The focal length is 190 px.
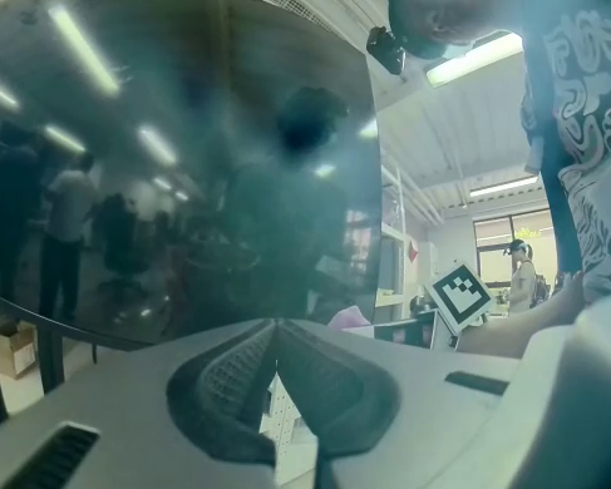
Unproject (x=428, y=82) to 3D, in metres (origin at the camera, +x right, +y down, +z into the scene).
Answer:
(1.097, -1.317, 1.144)

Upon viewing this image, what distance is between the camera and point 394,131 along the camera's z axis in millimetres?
2190

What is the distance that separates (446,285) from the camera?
198mm

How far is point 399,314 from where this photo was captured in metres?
1.33

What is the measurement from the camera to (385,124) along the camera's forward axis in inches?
82.09

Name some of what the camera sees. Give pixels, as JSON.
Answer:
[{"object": "screen", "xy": [151, 161]}]

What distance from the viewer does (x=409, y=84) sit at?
4.981 feet

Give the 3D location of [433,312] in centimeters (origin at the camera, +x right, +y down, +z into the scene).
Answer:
(14.2, 7.6, 19.0)

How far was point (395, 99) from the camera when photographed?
1.66 meters

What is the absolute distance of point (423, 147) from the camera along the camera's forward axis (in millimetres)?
2444

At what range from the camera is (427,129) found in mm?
2089
